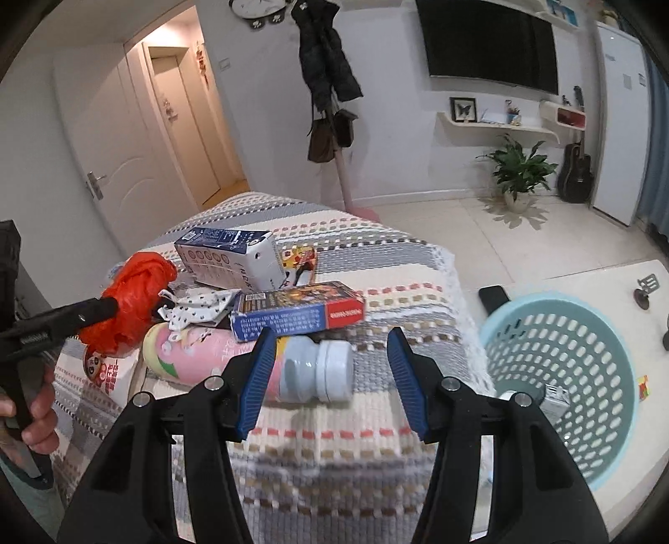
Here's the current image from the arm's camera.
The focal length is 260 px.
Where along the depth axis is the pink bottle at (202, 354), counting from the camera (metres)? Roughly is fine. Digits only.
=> 0.14
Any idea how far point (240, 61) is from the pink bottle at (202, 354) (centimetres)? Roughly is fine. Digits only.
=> 182
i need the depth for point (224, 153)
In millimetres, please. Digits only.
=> 2935
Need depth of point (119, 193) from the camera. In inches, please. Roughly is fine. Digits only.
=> 50
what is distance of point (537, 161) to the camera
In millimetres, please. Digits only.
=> 1140
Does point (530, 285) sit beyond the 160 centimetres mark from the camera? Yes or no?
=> no
